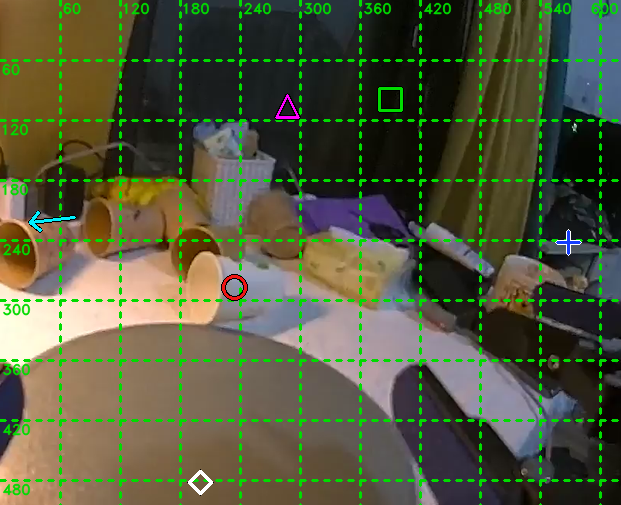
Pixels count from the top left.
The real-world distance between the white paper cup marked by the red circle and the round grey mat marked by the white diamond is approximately 209 mm.
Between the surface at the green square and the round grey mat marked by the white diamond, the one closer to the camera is the round grey mat marked by the white diamond.
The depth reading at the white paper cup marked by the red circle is 450 mm.
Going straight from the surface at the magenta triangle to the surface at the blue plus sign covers 982 mm.
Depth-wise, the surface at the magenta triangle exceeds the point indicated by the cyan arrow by 640 mm.
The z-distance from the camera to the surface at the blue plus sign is 1361 mm.
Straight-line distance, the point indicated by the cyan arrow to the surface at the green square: 1070 mm.
